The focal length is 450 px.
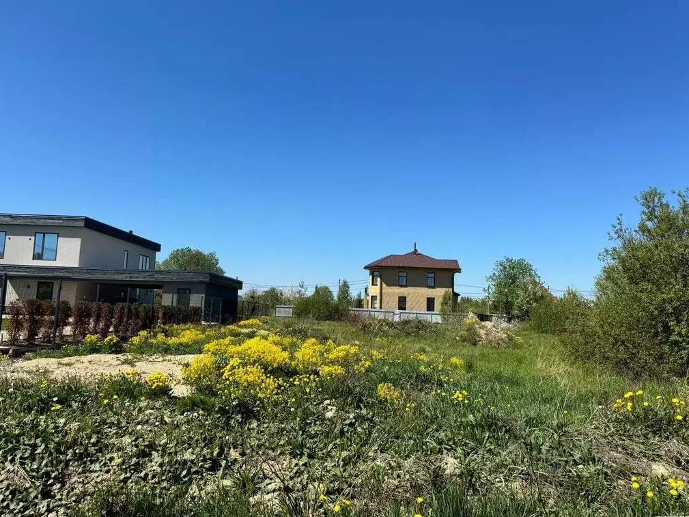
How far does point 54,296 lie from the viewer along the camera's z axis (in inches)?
1089

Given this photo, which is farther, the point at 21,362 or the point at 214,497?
the point at 21,362

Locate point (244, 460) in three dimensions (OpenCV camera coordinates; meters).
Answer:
(-0.90, 1.83, 4.11)

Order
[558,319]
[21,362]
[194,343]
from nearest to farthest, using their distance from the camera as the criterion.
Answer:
[21,362] < [194,343] < [558,319]

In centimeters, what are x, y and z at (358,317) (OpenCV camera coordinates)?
(98, 425, 3279)

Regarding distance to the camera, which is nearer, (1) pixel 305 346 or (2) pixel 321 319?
(1) pixel 305 346

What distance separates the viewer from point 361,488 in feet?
11.4

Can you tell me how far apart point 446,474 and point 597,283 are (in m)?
16.5

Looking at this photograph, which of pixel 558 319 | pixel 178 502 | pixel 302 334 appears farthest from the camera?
pixel 558 319

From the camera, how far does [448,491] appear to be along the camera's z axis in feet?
10.4

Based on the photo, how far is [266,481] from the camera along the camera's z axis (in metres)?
3.71

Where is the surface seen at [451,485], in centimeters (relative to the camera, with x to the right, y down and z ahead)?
(76, 163, 326)

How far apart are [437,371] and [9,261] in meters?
31.6

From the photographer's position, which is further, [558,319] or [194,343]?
[558,319]

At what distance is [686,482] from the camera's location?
3.70 m

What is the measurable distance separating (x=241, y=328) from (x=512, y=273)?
3830 cm

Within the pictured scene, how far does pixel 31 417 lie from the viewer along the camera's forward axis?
15.6 feet

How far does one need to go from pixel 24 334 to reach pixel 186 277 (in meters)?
11.4

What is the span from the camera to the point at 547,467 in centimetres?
374

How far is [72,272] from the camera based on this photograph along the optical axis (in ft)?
90.0

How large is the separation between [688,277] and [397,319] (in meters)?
25.9

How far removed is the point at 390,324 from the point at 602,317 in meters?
14.3

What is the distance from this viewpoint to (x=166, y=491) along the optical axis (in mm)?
3561
